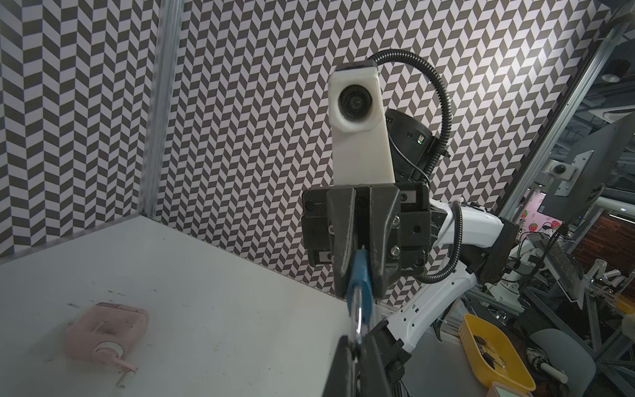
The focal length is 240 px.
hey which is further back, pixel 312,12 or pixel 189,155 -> pixel 189,155
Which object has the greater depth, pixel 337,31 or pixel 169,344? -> pixel 337,31
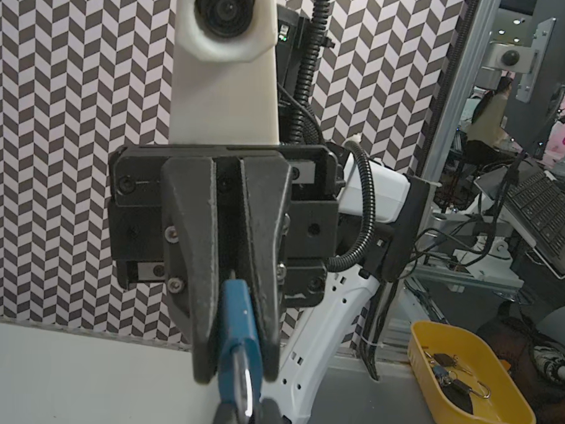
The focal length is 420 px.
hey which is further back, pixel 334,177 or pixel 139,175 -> pixel 334,177
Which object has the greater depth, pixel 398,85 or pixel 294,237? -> pixel 398,85
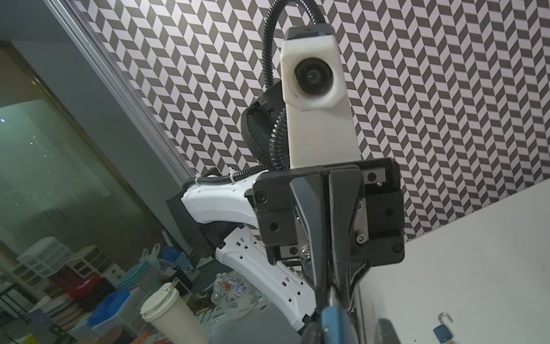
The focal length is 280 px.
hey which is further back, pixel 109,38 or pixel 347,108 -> pixel 109,38
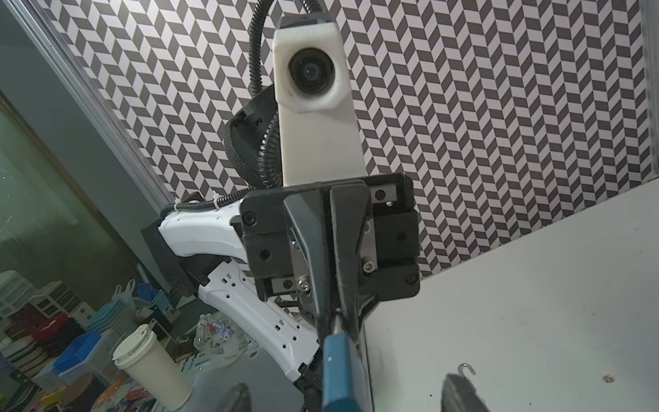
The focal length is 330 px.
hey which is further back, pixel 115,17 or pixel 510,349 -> pixel 115,17
